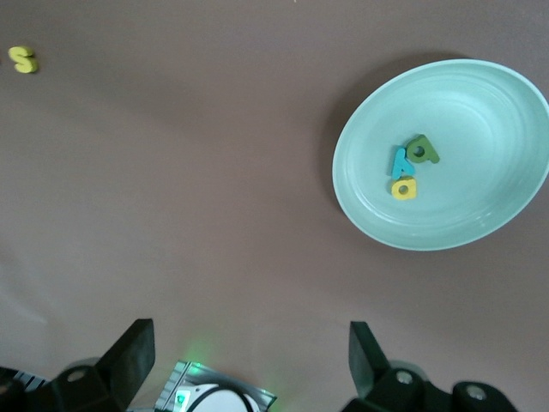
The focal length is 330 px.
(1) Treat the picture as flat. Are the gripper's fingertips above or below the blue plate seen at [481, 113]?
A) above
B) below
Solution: B)
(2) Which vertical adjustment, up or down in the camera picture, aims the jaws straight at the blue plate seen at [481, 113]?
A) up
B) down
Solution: A)
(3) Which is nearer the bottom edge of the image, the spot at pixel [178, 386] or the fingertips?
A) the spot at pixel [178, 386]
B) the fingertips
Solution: A)
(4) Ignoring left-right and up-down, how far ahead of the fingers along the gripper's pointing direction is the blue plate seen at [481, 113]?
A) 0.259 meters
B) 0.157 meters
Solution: B)
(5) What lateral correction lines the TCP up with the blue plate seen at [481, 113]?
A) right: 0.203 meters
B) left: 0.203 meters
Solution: A)
